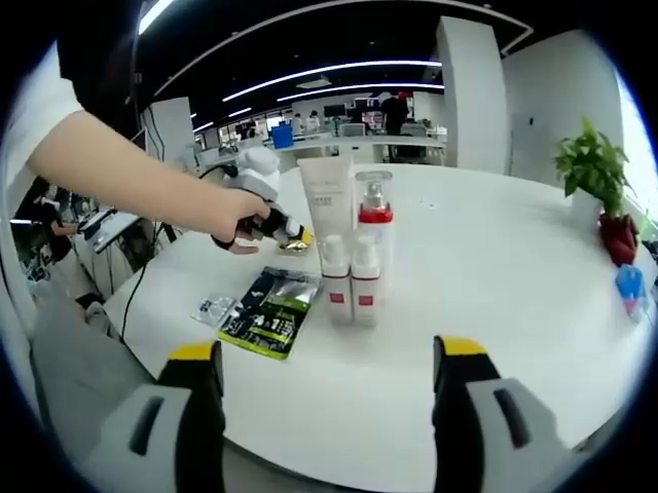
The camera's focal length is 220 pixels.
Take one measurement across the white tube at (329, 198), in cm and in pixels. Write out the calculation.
Actual span ≈ 4.9 cm
Edge pixels: (306, 198), (352, 198)
Apparent span = 352 - 306 = 46 px
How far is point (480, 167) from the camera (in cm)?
203.2
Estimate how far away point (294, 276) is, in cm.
33.8
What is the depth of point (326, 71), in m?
3.827
